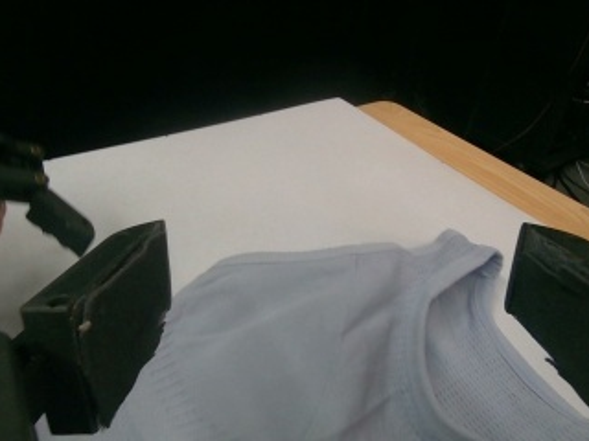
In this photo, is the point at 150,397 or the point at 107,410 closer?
the point at 107,410

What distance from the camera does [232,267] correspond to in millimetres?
256

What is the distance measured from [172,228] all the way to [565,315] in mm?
309

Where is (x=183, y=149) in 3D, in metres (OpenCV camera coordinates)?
(-0.123, -0.079, 0.443)

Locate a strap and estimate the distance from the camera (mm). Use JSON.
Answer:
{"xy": [450, 267], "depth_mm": 270}

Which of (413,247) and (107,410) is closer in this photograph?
(107,410)

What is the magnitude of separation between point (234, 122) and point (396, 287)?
326mm

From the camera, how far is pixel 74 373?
0.062m

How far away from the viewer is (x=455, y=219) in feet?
1.191

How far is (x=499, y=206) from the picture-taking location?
38.0 centimetres

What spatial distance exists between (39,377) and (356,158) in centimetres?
40.5

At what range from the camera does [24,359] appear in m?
0.061

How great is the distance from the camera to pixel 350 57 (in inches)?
42.49

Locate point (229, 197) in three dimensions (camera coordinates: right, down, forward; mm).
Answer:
(-62, -22, 380)

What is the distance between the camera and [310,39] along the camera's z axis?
3.119 feet

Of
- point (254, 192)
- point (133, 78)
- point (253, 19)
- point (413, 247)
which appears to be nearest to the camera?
point (413, 247)

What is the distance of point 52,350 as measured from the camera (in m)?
0.061

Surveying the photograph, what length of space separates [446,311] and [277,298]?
12.1cm
